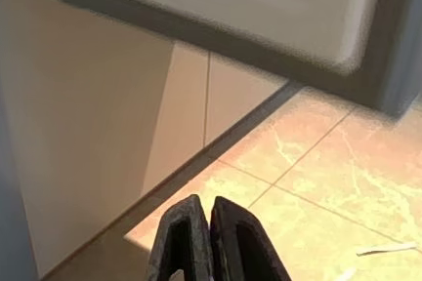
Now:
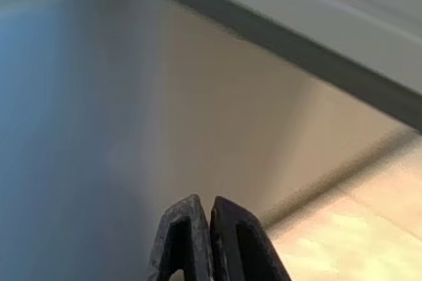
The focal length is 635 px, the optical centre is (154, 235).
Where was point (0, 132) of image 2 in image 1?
out of view
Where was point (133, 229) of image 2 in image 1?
[12, 215]
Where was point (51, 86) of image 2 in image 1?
out of view
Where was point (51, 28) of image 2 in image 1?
out of view
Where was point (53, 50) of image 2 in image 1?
out of view
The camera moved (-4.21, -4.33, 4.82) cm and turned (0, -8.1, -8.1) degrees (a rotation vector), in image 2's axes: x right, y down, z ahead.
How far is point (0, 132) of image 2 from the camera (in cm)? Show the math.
In image 1: out of view, so can't triangulate
Depth by eye ≈ 69.4 cm
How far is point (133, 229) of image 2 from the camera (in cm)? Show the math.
In image 1: (12, 215)
Lens distortion: small
Corrected for the turn = (12, 215) rotated by (0, 8.1, 8.1) degrees = (108, 202)
Disparity in y = 202 - 229 = -27 px
Pixels from centre = 202 - 235 = -33 px
Depth = (focal length × move down - pixels from centre × move ahead) / disparity = (635 × (-4.33) - (-33) × 4.82) / (-27) = (-2749.55 - (-159.06)) / (-27) = -2590.49 / (-27) = 95.9 cm
